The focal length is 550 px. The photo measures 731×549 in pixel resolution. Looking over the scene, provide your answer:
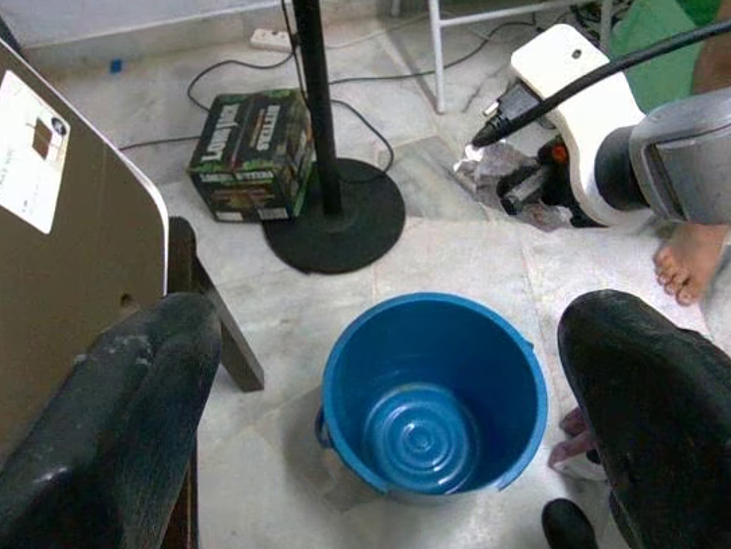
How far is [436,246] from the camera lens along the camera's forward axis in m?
1.059

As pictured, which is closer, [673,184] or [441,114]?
[673,184]

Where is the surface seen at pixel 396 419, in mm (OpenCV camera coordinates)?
(49, 235, 877)

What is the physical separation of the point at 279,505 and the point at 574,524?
17.18 inches

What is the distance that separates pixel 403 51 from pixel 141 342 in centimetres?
139.1

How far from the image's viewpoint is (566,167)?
33.2 centimetres

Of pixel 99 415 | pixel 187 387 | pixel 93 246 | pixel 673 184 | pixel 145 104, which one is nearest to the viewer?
pixel 99 415

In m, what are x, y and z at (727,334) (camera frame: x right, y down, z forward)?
(0.637, 0.107, 0.966)

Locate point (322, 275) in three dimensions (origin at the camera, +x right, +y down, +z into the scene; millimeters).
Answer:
(-81, 4, 1029)

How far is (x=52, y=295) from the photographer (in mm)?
296

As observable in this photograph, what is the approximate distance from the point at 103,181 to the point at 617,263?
93.3 centimetres

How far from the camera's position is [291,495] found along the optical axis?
83.1 cm

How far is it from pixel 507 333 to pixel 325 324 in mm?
373

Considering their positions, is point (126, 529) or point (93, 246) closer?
point (126, 529)

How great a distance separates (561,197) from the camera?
0.344 m

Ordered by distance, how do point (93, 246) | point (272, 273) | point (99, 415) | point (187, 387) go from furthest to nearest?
point (272, 273) → point (93, 246) → point (187, 387) → point (99, 415)

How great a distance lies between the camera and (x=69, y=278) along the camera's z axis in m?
0.312

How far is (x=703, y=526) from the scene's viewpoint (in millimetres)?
66

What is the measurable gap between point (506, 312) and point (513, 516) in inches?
13.59

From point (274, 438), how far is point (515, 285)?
1.676 ft

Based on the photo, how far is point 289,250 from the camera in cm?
104.6

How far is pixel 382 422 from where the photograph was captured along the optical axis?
86.9 centimetres

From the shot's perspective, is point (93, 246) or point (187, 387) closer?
point (187, 387)
